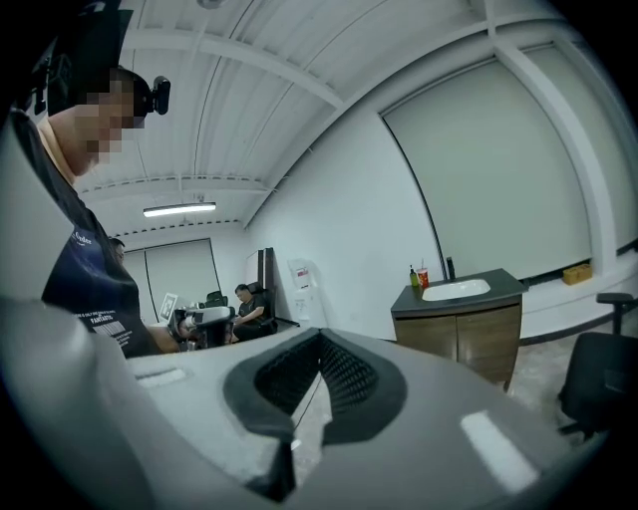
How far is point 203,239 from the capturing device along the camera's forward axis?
335.0 centimetres

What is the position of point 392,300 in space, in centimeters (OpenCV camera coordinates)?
(74.0, 48.7, 139.7)

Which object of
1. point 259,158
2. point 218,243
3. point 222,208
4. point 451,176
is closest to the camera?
point 451,176

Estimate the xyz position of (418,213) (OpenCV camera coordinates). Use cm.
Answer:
(84.4, -33.2, 112.6)

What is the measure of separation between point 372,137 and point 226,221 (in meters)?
3.98

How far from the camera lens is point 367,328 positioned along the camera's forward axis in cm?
165.5

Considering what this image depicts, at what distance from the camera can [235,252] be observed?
12.369ft

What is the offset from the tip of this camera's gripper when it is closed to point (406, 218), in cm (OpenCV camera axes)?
(77.7, -35.3, 109.9)

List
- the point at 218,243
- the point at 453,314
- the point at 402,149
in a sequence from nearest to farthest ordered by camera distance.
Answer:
the point at 453,314, the point at 402,149, the point at 218,243

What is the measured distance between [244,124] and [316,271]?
2119 mm

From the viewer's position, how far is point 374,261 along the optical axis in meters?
1.50

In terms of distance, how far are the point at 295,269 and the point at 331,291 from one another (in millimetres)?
593

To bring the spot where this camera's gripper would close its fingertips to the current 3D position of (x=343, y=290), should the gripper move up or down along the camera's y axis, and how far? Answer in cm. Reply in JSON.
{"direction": "down", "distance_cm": 42.9}

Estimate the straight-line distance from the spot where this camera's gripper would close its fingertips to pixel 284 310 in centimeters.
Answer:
335.2

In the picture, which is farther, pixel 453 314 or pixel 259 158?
pixel 259 158

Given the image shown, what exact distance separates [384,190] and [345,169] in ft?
1.77

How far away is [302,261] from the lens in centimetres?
221.2

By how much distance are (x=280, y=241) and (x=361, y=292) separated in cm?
177.5

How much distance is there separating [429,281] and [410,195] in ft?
2.51

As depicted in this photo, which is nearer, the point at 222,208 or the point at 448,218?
the point at 448,218

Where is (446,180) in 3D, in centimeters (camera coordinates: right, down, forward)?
(110.9, -62.8, 100.5)

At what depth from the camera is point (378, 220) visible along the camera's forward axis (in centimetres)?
139.8

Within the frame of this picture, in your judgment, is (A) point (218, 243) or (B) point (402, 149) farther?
(A) point (218, 243)

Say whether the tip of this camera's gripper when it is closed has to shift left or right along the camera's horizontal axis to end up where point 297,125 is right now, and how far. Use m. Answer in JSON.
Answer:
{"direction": "left", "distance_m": 0.268}

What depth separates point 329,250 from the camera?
1.93 meters

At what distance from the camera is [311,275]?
2254 mm

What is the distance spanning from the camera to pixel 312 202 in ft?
6.60
